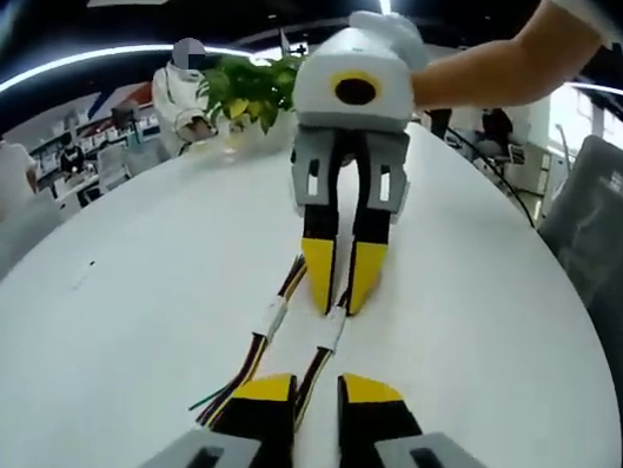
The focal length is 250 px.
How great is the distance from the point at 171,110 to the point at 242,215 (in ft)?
4.28

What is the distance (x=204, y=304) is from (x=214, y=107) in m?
0.66

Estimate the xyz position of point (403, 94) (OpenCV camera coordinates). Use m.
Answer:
(0.052, -0.083, 0.122)

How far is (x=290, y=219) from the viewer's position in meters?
0.29

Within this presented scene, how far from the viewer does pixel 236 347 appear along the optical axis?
141 mm

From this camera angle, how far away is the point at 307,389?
0.11 m

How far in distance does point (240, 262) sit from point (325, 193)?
109 mm

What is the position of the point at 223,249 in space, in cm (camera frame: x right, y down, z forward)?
(-9.1, 1.5, 24.6)

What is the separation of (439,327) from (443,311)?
1.5cm

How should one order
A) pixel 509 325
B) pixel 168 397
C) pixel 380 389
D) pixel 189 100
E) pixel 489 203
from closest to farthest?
pixel 380 389
pixel 168 397
pixel 509 325
pixel 489 203
pixel 189 100

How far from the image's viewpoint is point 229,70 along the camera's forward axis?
539 mm

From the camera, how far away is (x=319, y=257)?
0.15 metres

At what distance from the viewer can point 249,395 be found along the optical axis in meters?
0.08

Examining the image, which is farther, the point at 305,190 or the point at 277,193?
the point at 277,193

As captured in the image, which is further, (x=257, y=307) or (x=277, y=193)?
(x=277, y=193)

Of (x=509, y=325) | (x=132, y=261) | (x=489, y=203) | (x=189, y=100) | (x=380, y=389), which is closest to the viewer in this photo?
(x=380, y=389)

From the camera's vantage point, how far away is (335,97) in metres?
0.13

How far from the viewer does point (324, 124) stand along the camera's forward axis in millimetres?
163

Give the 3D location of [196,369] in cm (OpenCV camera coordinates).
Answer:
(-7.3, 8.2, 12.6)

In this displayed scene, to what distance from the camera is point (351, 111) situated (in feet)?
0.46

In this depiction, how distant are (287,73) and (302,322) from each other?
63.2cm

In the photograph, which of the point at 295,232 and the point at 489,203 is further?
the point at 489,203

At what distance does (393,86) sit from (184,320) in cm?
21.0
